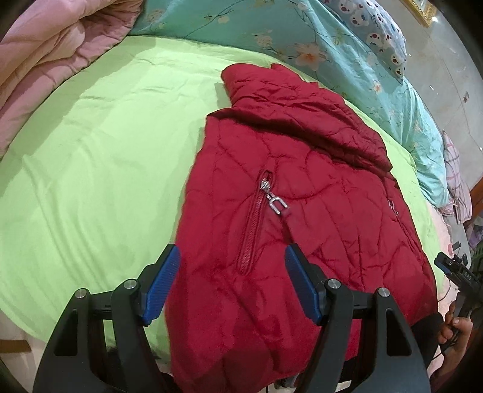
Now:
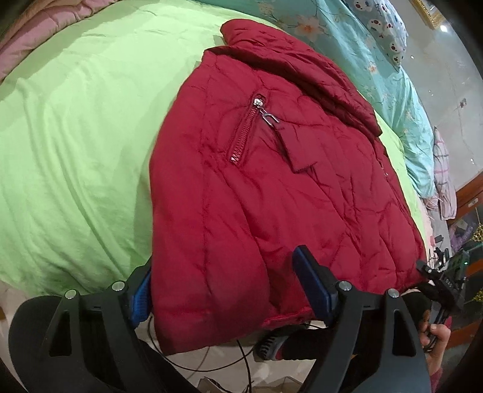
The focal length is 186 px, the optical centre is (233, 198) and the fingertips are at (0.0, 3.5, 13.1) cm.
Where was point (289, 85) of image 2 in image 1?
[296, 145]
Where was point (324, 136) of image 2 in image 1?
[332, 199]
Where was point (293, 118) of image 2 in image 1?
[301, 191]
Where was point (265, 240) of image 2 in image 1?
[269, 334]
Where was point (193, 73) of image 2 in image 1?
[198, 162]
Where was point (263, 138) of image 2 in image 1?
[270, 230]
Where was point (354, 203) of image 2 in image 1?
[361, 264]
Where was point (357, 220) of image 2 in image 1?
[362, 281]
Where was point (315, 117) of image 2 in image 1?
[323, 178]
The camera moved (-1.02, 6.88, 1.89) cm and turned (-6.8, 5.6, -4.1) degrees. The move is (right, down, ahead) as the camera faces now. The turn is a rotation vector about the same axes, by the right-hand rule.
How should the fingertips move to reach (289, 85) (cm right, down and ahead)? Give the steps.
In image 1: (296, 145)
Lens distortion: too large to triangulate
Depth by eye ≈ 24.0 cm
Right of the camera ≈ 8.5 cm
Down from the camera ≈ -17.3 cm
Offset = (right, down, depth) - fingertips = (8.5, -17.3, 24.0) - (0.0, 3.5, 13.1) = (8.5, -20.8, 10.9) cm
Between the fingers? no
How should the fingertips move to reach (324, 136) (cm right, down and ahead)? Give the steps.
In image 1: (332, 199)
Lens distortion: too large to triangulate
Depth by eye ≈ 22.2 cm
Right of the camera ≈ 12.3 cm
Down from the camera ≈ -8.4 cm
Offset = (right, down, depth) - fingertips = (12.3, -8.4, 22.2) - (0.0, 3.5, 13.1) = (12.3, -11.9, 9.1) cm
Between the fingers? no
